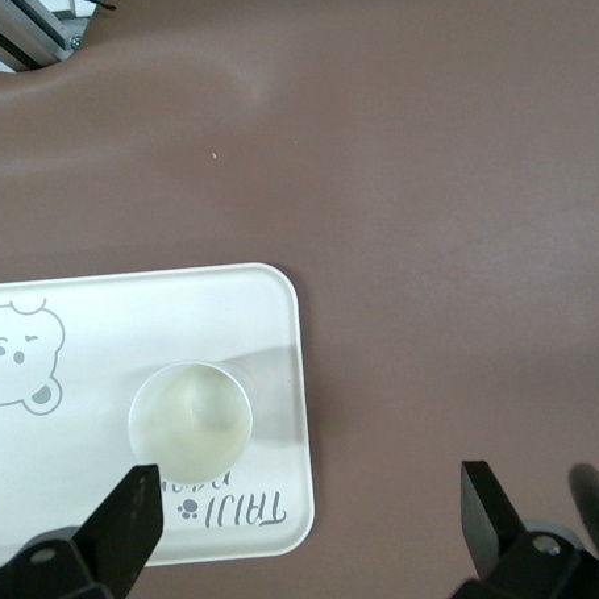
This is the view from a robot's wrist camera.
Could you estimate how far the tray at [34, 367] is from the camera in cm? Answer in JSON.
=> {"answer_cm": 39.8}
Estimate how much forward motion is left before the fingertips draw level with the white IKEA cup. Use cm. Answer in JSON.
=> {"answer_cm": 22.6}
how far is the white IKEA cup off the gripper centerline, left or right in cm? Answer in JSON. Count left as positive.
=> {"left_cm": 10.7}
